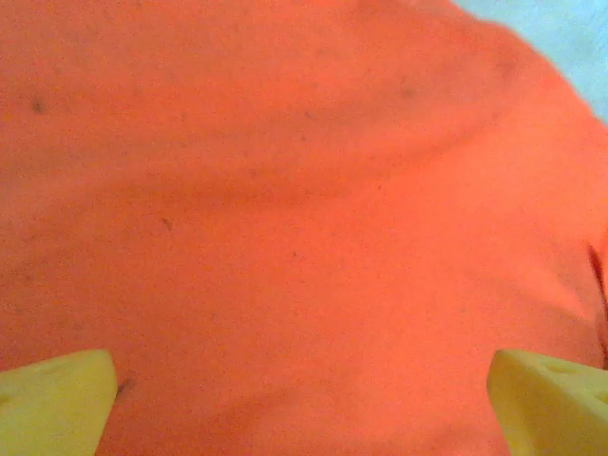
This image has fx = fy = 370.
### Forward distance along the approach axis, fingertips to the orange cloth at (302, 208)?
Something like 93 mm.

